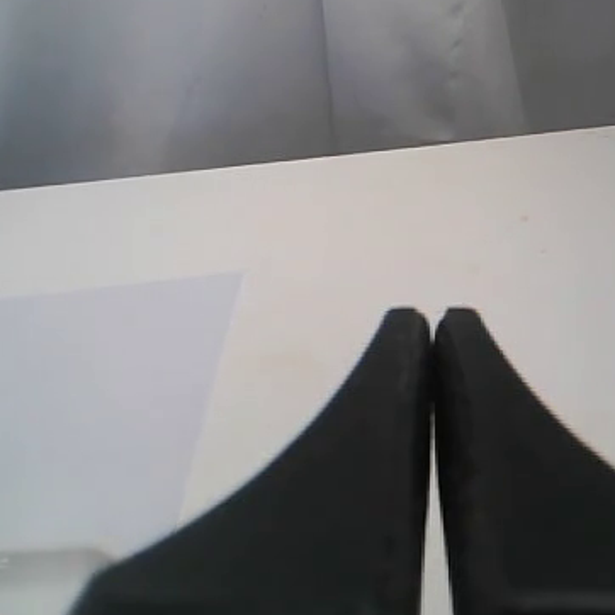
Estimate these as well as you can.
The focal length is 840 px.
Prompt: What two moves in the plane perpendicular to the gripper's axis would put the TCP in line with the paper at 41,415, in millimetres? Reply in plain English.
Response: The in-plane displacement from the gripper axis to the paper at 41,415 amounts to 204 mm to the left and 204 mm down.

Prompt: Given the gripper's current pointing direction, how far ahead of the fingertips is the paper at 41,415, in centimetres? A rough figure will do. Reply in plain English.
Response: In the gripper's forward direction, the gap from the tips to the paper at 41,415 measures 29 cm.

